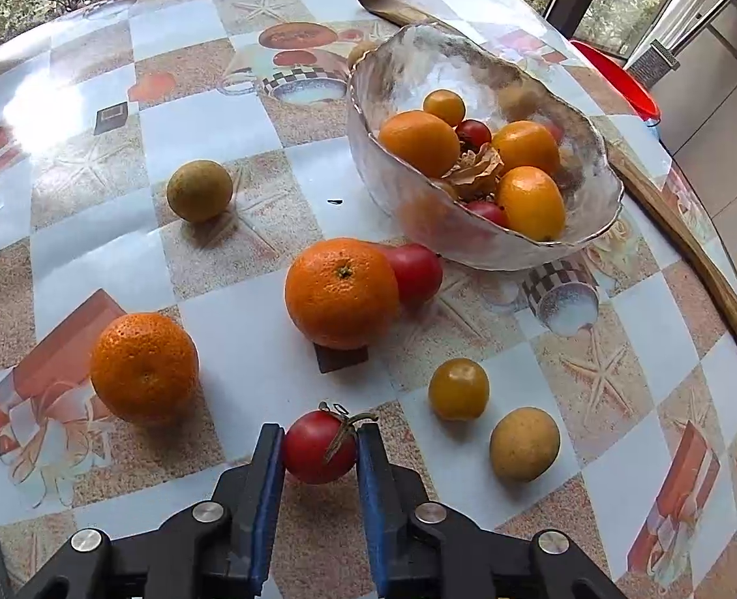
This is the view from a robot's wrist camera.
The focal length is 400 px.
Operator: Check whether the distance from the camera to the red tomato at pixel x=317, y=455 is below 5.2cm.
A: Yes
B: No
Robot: B: No
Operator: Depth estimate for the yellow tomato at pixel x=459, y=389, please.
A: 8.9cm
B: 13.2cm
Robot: B: 13.2cm
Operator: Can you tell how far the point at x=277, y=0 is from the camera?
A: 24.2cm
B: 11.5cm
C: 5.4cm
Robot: A: 24.2cm
